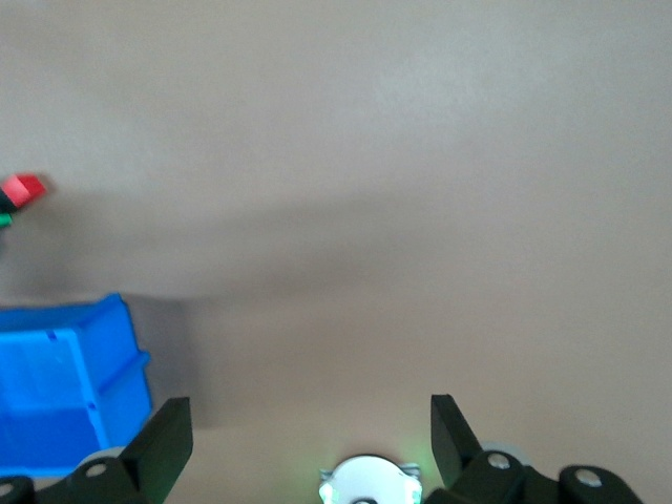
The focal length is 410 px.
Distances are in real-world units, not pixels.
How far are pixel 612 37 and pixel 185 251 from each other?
0.697 meters

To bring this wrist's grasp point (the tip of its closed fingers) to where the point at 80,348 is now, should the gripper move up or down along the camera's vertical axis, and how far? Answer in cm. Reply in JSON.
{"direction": "down", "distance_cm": 7.2}

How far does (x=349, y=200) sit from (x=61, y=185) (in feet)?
1.573

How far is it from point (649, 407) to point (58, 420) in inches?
40.11

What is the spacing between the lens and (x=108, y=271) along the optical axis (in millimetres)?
704

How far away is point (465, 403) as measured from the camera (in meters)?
0.707

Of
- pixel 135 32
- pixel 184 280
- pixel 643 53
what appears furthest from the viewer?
pixel 184 280

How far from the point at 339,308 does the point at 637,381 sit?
19.98 inches

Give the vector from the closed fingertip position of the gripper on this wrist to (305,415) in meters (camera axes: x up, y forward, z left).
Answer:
(-0.238, 0.583, 0.051)

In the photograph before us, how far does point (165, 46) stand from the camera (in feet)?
1.942

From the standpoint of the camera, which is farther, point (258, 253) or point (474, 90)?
point (258, 253)

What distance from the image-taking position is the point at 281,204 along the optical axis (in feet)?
2.103

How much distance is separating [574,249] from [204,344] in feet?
2.082

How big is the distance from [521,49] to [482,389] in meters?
0.531

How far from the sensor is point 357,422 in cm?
74.0

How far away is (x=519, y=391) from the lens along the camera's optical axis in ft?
2.263

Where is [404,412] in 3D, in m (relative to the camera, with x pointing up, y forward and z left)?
(-0.283, 0.724, -0.118)

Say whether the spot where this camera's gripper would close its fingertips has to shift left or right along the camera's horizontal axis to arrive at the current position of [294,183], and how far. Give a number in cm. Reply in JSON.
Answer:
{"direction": "left", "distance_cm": 5.7}

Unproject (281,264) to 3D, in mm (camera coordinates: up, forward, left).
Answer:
(-17, 669, 93)

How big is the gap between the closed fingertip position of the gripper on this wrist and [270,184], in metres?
0.508

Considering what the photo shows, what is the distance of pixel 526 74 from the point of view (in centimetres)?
55.6

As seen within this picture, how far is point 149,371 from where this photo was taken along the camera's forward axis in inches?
29.63

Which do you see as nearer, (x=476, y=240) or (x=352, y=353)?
(x=476, y=240)

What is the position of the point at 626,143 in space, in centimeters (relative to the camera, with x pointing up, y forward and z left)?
(15.6, 56.8, -40.6)

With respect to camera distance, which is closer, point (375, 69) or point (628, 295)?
point (375, 69)

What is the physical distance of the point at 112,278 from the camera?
707mm

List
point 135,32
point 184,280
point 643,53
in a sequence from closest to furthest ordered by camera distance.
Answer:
1. point 643,53
2. point 135,32
3. point 184,280
